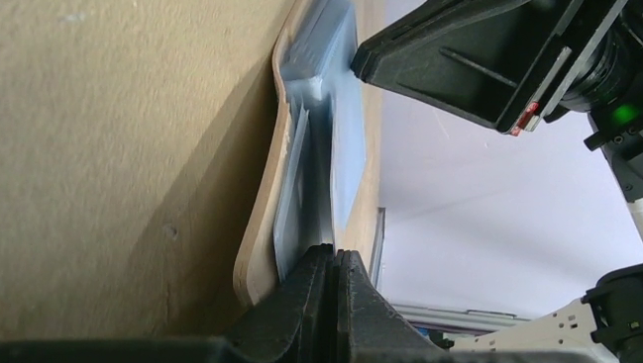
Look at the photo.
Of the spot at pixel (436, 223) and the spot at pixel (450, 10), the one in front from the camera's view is the spot at pixel (450, 10).
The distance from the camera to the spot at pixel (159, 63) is 9 centimeters.
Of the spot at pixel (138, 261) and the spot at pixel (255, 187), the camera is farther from the spot at pixel (255, 187).
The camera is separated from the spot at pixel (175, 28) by 9 centimeters.
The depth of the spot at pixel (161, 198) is 9 centimeters.
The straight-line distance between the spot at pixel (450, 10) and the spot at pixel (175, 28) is 14 centimeters.
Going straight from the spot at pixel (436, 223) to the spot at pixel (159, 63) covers 76 centimeters.
